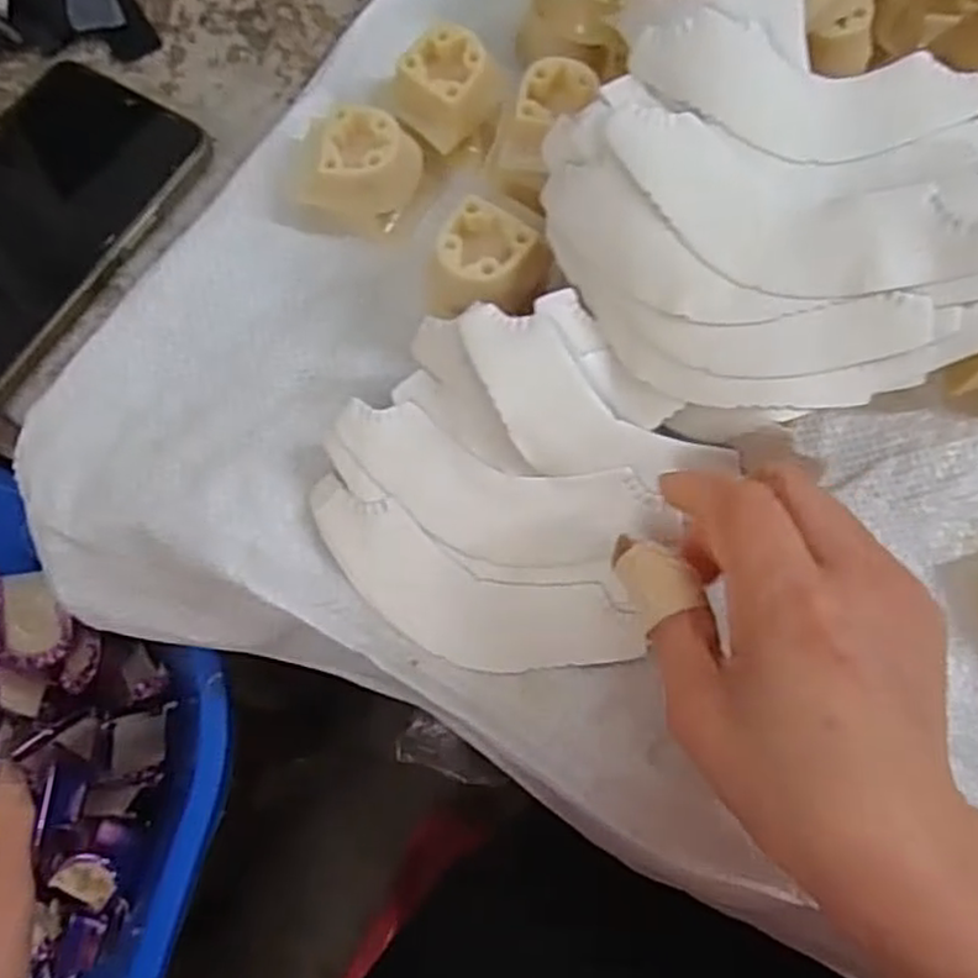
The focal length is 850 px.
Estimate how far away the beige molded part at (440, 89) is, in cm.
34.3
